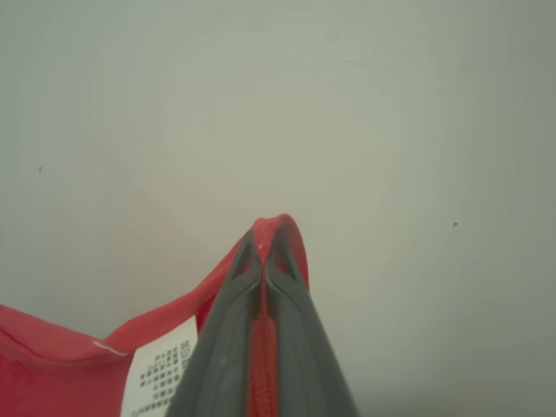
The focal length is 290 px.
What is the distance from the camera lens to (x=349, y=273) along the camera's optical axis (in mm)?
472

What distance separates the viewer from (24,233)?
54.1 centimetres

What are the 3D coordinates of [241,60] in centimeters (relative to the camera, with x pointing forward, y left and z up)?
(44.2, 5.5, 22.1)

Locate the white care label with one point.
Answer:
(165, 370)

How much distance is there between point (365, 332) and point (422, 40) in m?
0.453

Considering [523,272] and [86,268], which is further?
[86,268]

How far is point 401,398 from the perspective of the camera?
0.483m

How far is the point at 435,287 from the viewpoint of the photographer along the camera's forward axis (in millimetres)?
450

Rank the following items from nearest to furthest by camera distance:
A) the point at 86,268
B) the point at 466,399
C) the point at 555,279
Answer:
1. the point at 555,279
2. the point at 466,399
3. the point at 86,268

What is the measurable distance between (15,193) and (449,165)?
757 mm

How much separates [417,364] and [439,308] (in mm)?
114

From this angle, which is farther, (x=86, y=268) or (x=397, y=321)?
(x=86, y=268)

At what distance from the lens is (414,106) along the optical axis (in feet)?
1.334

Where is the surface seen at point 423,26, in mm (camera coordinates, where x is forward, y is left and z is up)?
(380, -189, 235)

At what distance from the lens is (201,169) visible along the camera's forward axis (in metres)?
0.507

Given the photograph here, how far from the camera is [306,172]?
1.532 ft

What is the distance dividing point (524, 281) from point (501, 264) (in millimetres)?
44

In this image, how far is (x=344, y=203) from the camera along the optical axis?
0.458 metres
